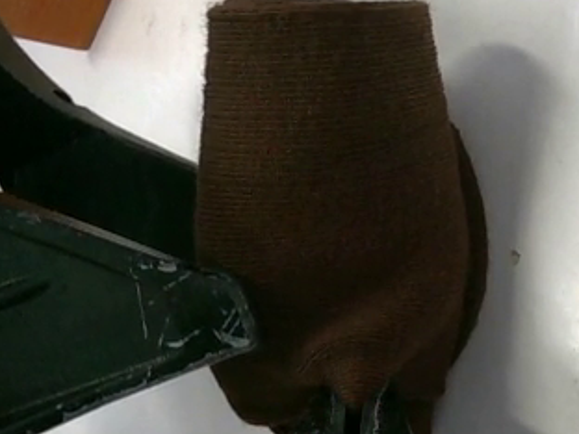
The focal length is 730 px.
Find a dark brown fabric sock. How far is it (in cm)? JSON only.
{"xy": [340, 203], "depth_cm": 12.6}
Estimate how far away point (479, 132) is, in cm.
15.1
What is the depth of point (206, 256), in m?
0.13
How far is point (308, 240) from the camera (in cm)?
12.8
